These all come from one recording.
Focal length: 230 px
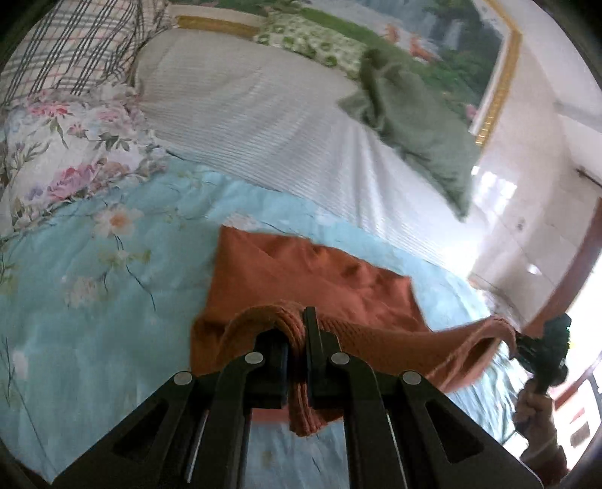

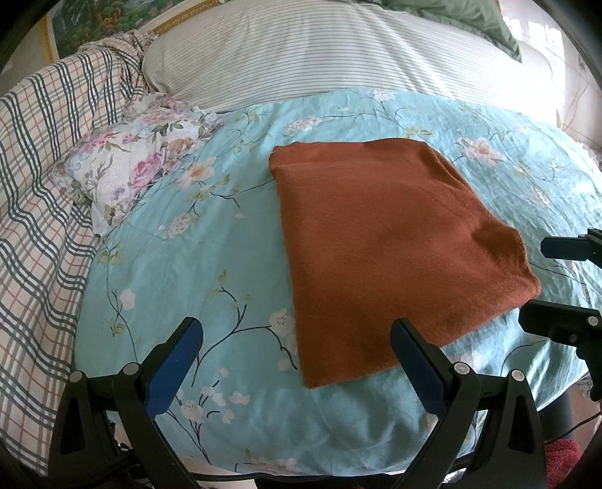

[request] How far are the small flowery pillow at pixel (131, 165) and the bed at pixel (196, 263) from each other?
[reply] ~13.4 inches
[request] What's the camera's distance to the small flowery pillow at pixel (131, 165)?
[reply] ~15.5 inches
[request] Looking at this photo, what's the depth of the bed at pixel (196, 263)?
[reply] ~10.6 inches
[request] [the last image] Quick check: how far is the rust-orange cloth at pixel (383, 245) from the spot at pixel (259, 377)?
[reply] ~6.3 inches
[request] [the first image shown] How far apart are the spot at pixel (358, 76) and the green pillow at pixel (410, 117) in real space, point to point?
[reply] ~7.3 inches
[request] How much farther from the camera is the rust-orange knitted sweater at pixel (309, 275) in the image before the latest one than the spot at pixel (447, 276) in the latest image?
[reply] 10.4 inches
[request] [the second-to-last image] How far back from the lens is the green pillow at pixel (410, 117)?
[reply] ~20.2 inches
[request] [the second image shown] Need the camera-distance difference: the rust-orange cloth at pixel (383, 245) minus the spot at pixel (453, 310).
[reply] ~2.0 inches
